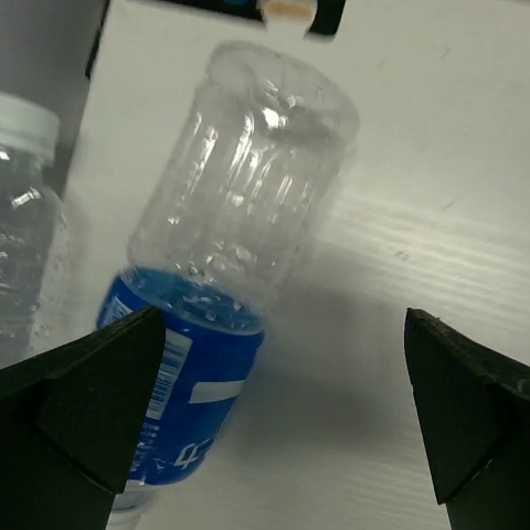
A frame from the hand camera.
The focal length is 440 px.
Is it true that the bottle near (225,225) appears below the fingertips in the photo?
No.
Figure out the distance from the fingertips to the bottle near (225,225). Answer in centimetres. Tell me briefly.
The fingertips are 7.5 cm from the bottle near (225,225).
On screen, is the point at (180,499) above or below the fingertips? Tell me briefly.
In the image, the point at (180,499) is below the fingertips.
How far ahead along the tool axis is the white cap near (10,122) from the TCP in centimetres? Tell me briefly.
Roughly 7.3 cm.
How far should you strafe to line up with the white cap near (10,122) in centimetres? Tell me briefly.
For the white cap near (10,122): 11.1 cm left.
